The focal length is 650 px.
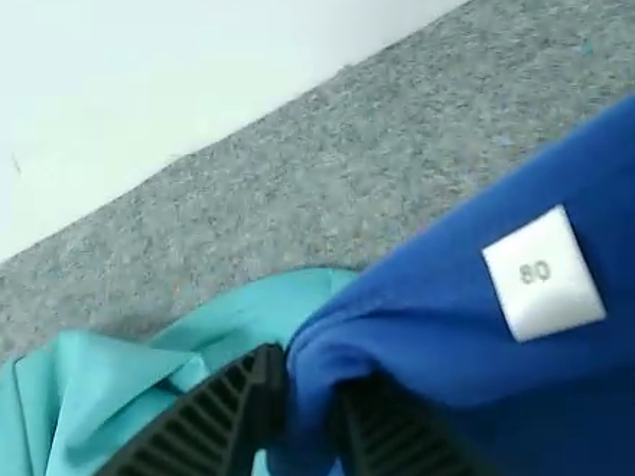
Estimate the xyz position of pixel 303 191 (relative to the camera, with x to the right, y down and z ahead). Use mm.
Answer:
(-7, -23, 324)

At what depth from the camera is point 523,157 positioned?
0.927 feet

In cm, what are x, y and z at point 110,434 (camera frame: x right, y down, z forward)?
(-7.6, 7.2, 23.9)

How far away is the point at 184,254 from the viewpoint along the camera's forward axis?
1.104 ft

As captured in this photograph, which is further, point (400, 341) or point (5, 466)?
point (5, 466)

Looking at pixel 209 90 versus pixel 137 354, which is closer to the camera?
pixel 137 354

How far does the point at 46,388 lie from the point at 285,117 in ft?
0.583

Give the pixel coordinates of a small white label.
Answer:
(540, 274)

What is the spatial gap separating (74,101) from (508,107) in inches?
8.19

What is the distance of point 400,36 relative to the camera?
344 mm

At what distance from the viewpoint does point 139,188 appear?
37.3 centimetres

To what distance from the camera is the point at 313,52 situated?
0.338 meters

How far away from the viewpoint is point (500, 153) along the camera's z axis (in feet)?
0.944

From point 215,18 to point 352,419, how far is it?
0.245 m

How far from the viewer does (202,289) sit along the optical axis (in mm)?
321

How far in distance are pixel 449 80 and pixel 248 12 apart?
101 mm

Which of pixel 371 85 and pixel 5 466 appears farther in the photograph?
pixel 371 85

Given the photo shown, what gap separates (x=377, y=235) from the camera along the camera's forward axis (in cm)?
29.4
